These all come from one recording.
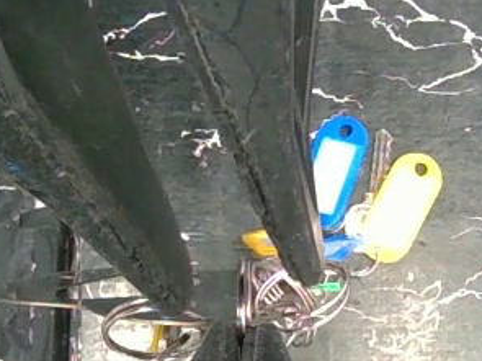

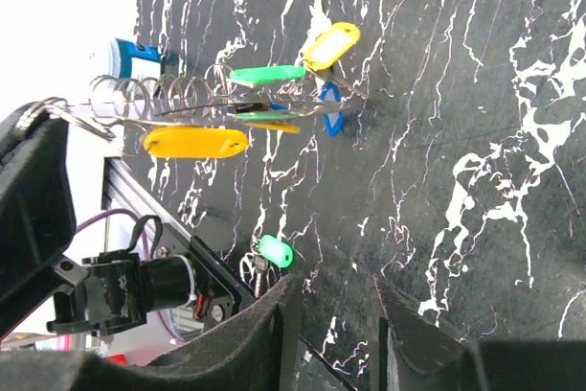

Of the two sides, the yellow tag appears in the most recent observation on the left.
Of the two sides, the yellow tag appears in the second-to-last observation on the right.
